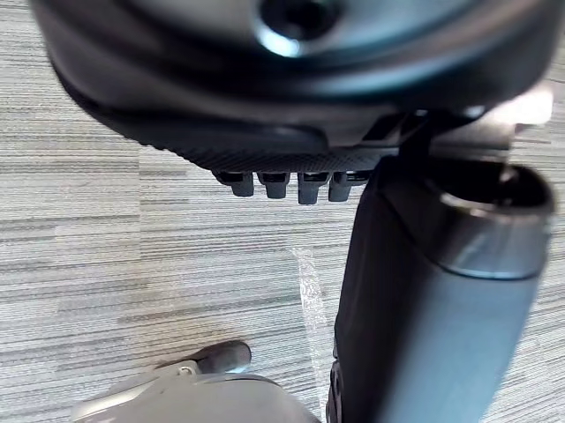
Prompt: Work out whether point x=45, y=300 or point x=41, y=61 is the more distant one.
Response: Point x=41, y=61

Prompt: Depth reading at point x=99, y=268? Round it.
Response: 49 centimeters

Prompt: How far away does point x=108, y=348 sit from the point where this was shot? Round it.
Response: 47 centimeters

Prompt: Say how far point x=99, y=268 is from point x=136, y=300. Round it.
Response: 9 centimeters

